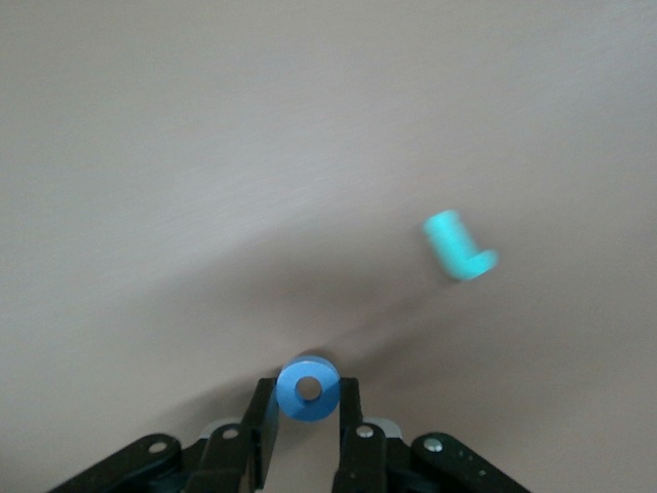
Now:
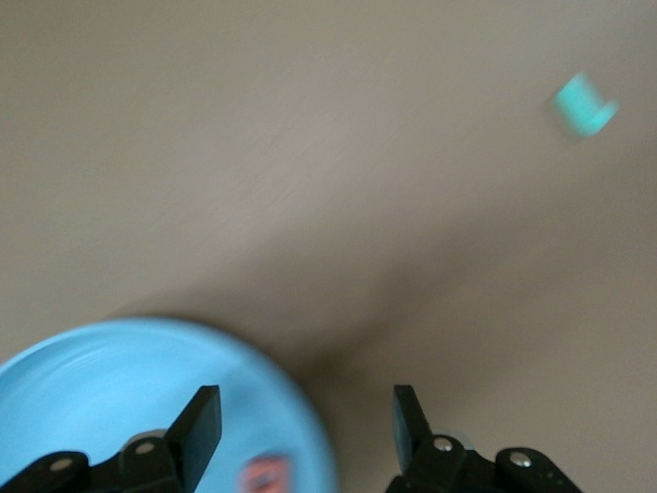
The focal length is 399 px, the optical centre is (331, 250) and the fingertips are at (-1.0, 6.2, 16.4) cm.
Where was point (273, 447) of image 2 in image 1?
out of view
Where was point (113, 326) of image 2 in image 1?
out of view
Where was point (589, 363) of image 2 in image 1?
out of view
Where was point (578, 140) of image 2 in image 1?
[453, 279]
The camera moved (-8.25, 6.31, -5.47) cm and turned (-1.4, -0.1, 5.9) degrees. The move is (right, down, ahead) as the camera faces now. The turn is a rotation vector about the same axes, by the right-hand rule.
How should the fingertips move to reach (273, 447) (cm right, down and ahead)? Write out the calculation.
In image 1: out of view, so can't triangulate
Depth by eye ≈ 22.0 cm
Right of the camera = (x − centre x) × depth / focal length = (273 − 331) × 22.0 / 399 = -3.2 cm
Down from the camera = (y − centre y) × depth / focal length = (447 − 250) × 22.0 / 399 = 10.9 cm
From the fingertips = (right, down, depth) − fingertips = (-3.2, 10.9, 22.0) − (-1.0, 6.2, 16.4) = (-2.2, 4.7, 5.6) cm
Would closing now pinch that exact spot? no
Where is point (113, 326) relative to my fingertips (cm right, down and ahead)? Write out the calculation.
In image 1: out of view, so can't triangulate
Depth by eye ≈ 19.9 cm
Right of the camera = (x − centre x) × depth / focal length = (113 − 331) × 19.9 / 399 = -10.9 cm
Down from the camera = (y − centre y) × depth / focal length = (326 − 250) × 19.9 / 399 = 3.8 cm
From the fingertips = (right, down, depth) − fingertips = (-10.9, 3.8, 19.9) − (-1.0, 6.2, 16.4) = (-9.9, -2.4, 3.5) cm
Would closing now pinch that exact spot? no
